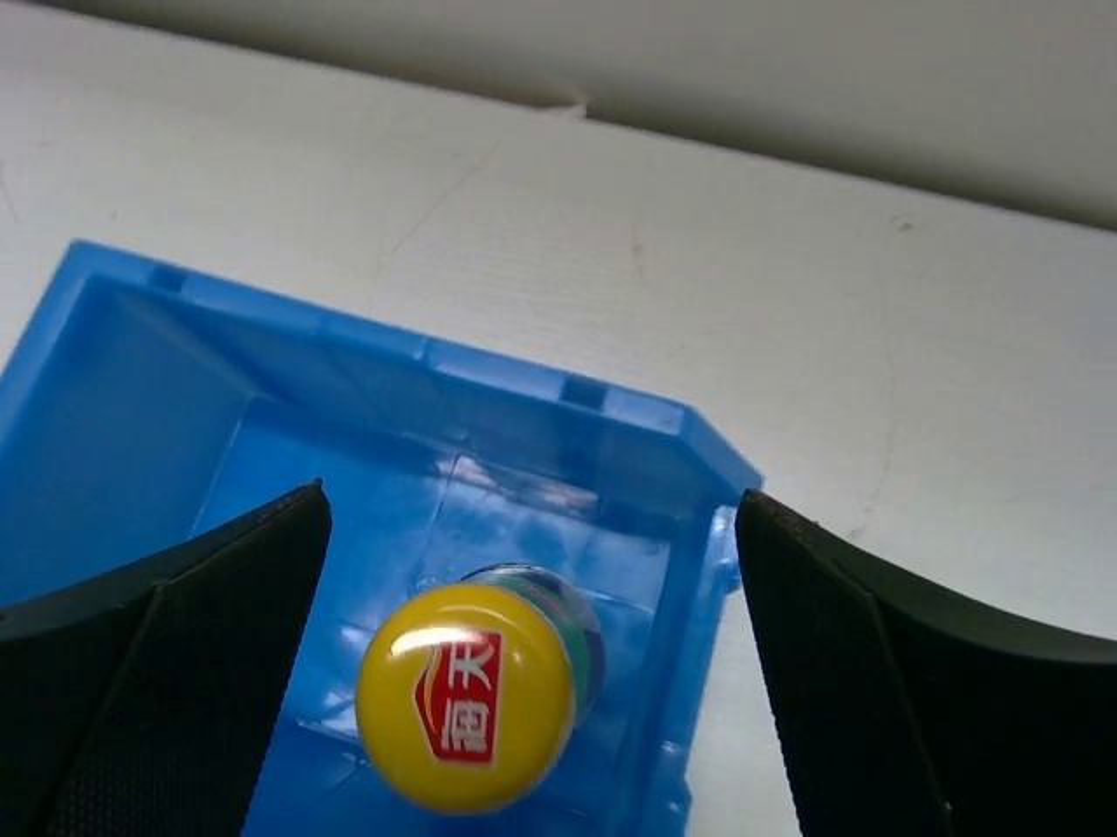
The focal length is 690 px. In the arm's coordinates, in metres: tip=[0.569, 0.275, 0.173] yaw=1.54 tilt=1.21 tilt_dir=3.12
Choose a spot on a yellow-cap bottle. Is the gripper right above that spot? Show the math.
Yellow-cap bottle: at (482, 672)
Where the gripper would land: (555, 578)
Offset right in the picture ~ -0.003 m
Offset up in the picture ~ -0.033 m
Picture right, in the arm's axes = (cos(yaw), sin(yaw)) = (cos(1.54), sin(1.54)) = (0.031, 1.000)
Picture up, in the arm's axes = (-sin(yaw), cos(yaw)) = (-1.000, 0.031)
Move = offset right * picture right + offset up * picture up = -0.003 * (0.031, 1.000) + (-0.033) * (-1.000, 0.031) = (0.033, -0.004) m
New position = tip + move = (0.569, 0.275) + (0.033, -0.004) = (0.602, 0.271) m
Distance to move = sqrt(0.033**2 + (-0.004)**2) = 0.033 m
Lined up (within 0.02 m)? 0.033 >= 0.02, so no
